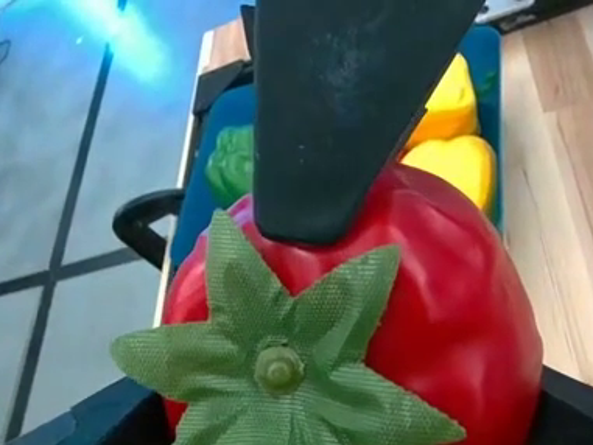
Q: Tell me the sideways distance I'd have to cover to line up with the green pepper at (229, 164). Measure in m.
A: 0.061 metres left
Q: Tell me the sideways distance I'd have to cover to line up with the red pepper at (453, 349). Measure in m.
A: 0.013 metres right
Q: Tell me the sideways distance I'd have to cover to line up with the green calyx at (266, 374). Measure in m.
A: 0.013 metres left
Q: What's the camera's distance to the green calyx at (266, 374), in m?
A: 0.072 metres
